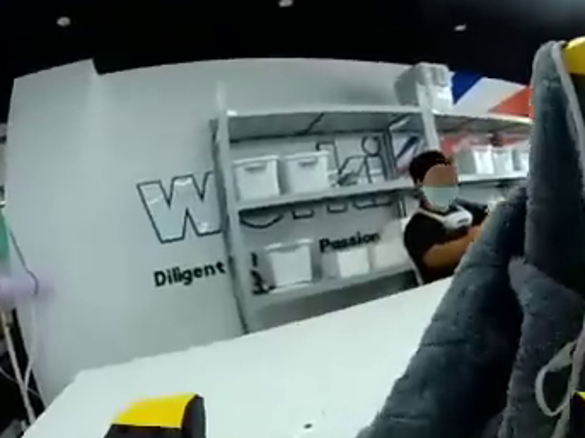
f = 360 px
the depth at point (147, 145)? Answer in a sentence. Point (147, 145) sits about 2.57 m away.
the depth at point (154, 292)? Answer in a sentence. Point (154, 292) sits about 2.45 m away.
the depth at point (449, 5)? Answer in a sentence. Point (449, 5) sits about 2.56 m away.
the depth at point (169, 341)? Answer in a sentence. Point (169, 341) sits about 2.42 m away.
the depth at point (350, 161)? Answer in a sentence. Point (350, 161) sits about 3.06 m away.
